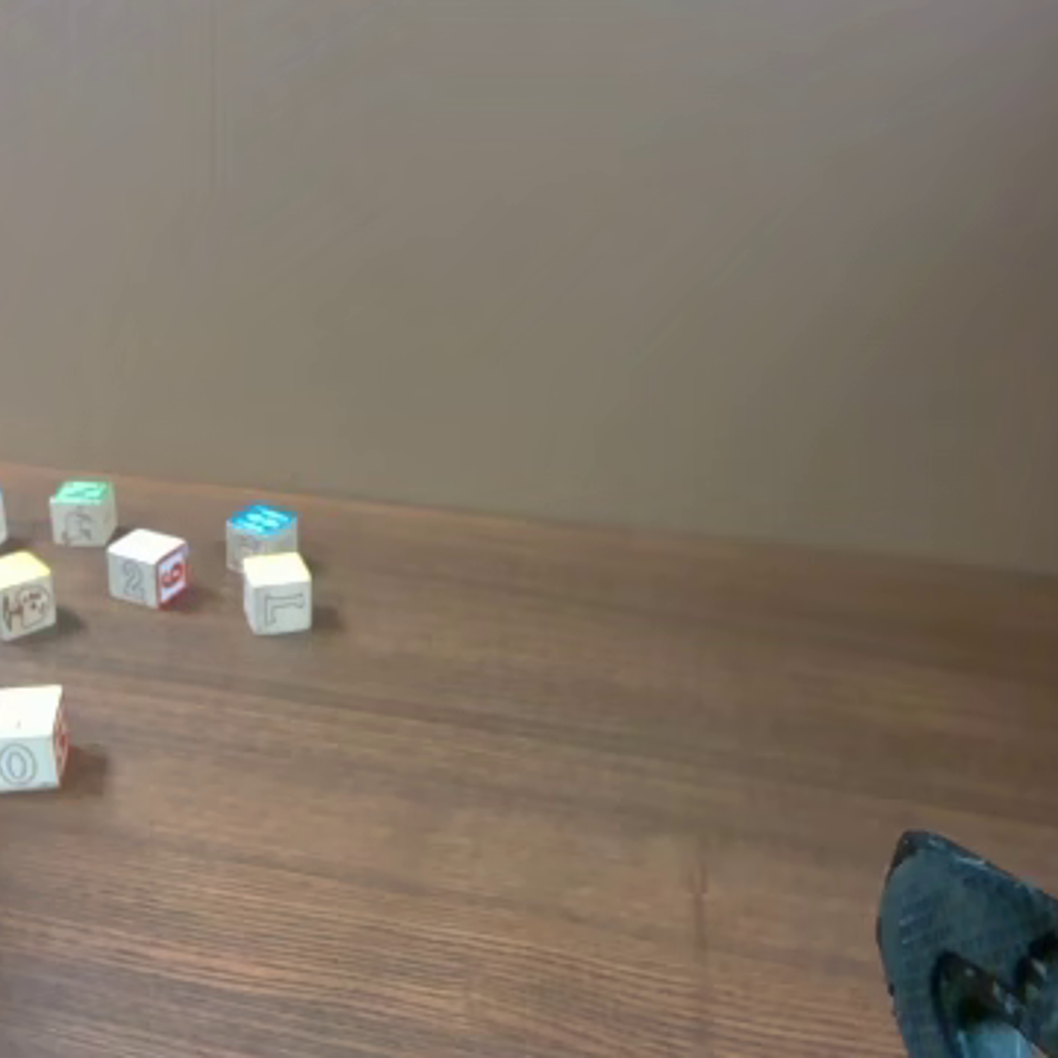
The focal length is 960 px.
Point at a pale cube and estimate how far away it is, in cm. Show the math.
Position in the image: (16, 733)
Edges: (16, 687), (23, 790)
Apparent size = √((23 - 16)² + (790 - 687)²) = 103 px
Physical size ≈ 4.0 cm
Depth = focal length × physical size / apparent size = 960 × 4.0 / 103 = 37.3 cm
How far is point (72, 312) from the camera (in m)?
0.627
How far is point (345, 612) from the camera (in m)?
0.509
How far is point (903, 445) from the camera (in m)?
0.585
